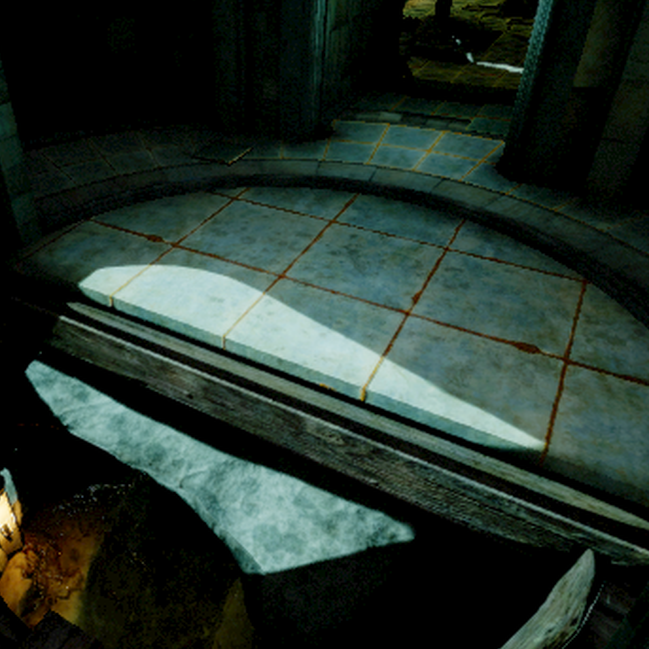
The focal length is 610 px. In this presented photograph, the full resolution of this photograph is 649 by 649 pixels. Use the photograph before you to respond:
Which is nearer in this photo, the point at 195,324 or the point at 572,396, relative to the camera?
the point at 572,396

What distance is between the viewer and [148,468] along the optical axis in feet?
24.9

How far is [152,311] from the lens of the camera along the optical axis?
6.84 m

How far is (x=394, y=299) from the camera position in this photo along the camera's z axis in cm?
734

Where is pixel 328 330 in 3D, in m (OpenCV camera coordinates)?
(-0.01, 0.05, 6.80)

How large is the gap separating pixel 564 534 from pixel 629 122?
5.85 metres

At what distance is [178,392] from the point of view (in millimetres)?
6699

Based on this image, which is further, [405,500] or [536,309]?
[536,309]

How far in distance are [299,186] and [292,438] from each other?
186 inches

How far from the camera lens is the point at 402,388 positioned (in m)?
6.16

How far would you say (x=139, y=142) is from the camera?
10.7 m

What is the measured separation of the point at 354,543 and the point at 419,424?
1.62m

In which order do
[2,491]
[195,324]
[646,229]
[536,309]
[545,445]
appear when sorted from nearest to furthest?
[545,445], [195,324], [536,309], [646,229], [2,491]

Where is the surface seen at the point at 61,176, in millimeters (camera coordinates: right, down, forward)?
(-4420, -2482, 9440)

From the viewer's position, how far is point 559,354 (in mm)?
6750

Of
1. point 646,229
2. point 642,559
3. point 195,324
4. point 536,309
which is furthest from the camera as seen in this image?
point 646,229

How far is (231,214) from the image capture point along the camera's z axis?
8795 millimetres

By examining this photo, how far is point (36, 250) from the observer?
771cm

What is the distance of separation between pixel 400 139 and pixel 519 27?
57.7 ft

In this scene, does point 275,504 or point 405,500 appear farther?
point 275,504

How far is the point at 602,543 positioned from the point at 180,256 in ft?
17.8

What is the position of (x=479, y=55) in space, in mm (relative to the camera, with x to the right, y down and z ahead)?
(5191, -9396, 21880)

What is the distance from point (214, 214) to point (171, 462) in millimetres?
3612
